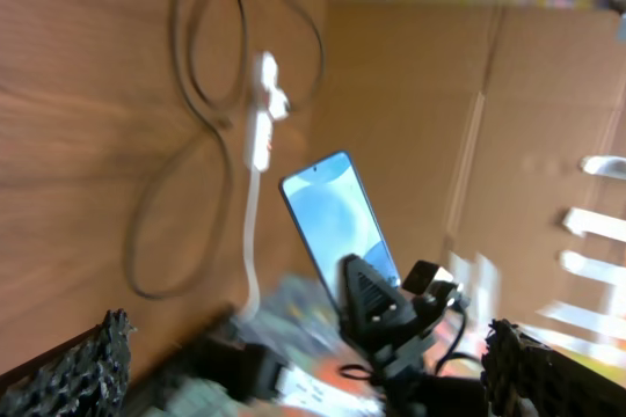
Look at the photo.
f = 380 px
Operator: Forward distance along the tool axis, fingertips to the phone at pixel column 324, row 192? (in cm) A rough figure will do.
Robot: 25cm or so.
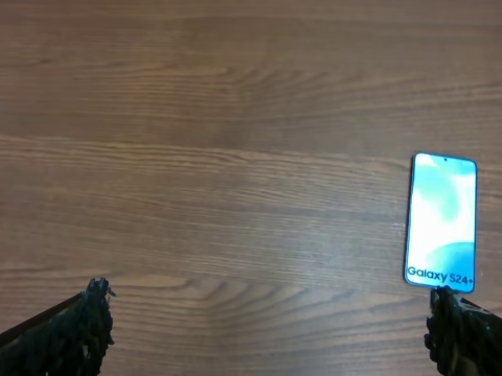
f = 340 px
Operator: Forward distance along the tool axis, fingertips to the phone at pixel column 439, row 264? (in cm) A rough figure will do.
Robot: 23cm or so.
